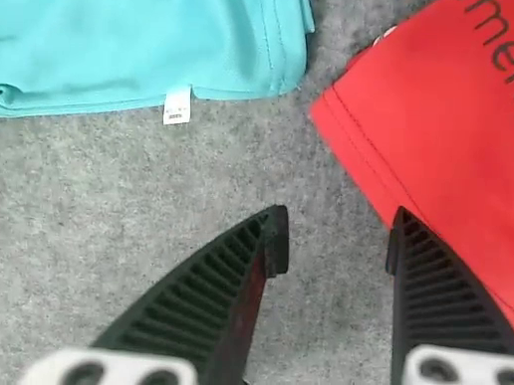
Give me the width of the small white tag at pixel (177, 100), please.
around 12 millimeters
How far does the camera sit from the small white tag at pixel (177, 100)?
around 217 millimeters
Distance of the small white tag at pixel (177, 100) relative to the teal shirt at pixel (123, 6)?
around 48 millimeters
